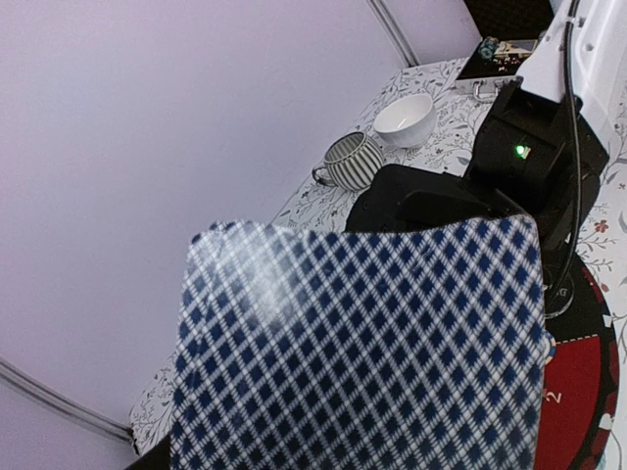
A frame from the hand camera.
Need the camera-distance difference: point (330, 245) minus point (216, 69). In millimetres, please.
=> Approximately -513 mm.
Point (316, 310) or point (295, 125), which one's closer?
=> Point (316, 310) is nearer the lens.
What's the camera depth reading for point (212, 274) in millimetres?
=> 61 mm from the camera.
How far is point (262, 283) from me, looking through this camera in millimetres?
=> The camera is 60 mm from point (262, 283).
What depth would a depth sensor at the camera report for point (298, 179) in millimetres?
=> I'd estimate 730 mm.
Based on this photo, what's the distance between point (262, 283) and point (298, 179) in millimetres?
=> approx 681 mm
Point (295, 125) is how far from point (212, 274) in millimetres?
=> About 683 mm apart.
